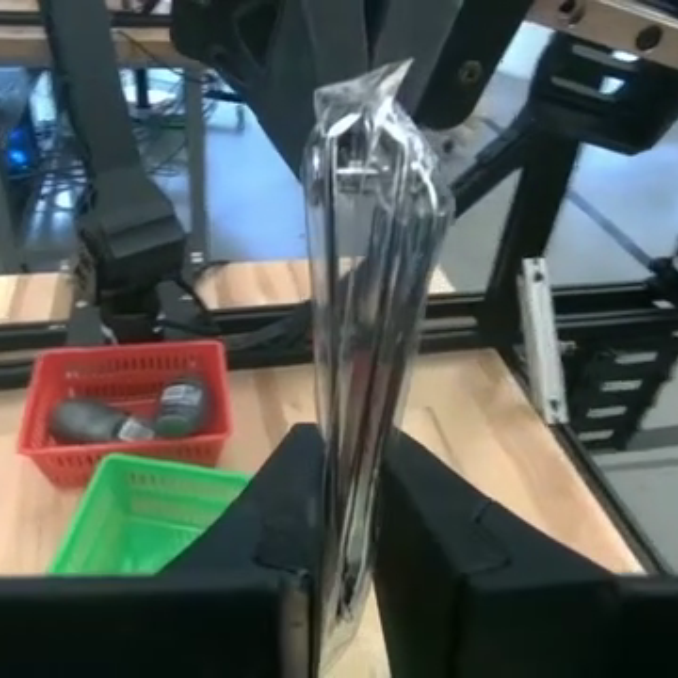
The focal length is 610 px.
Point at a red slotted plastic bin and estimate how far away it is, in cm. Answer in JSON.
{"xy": [121, 375], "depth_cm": 52.1}
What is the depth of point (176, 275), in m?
0.53
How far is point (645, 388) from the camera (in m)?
0.70
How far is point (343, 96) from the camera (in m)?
0.08
